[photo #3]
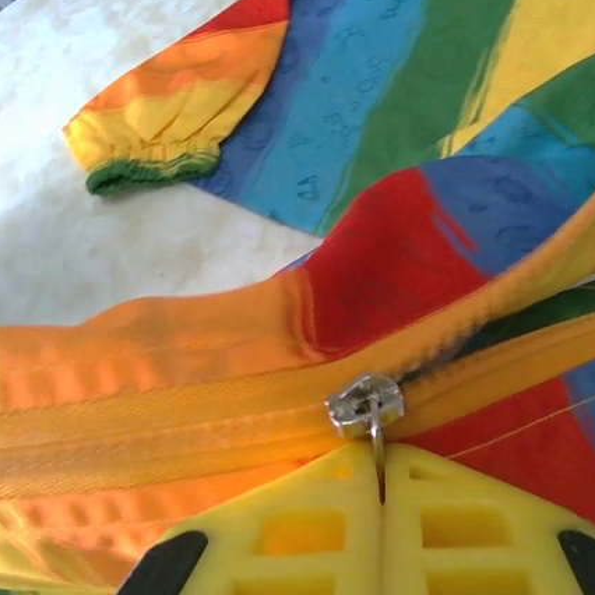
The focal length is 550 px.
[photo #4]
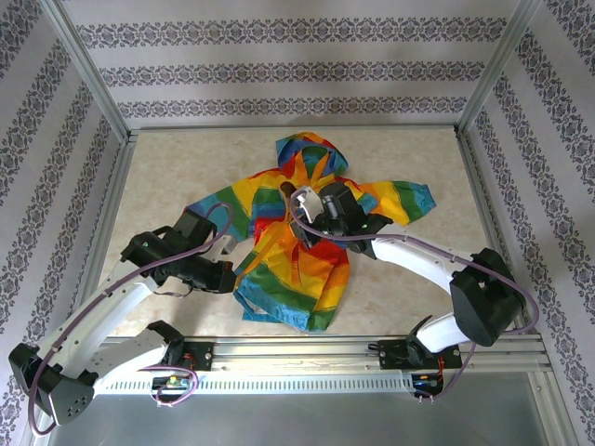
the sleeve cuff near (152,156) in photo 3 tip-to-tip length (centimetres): 13.3
